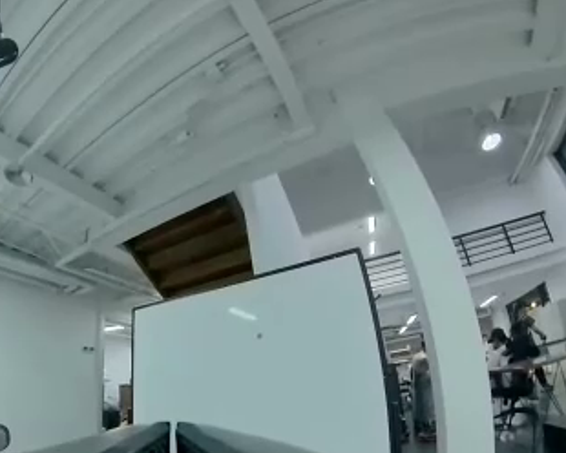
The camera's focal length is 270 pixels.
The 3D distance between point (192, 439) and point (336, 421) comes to 436 millimeters.
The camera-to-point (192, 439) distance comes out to 74 millimeters.
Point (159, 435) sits 72 millimeters from the camera.
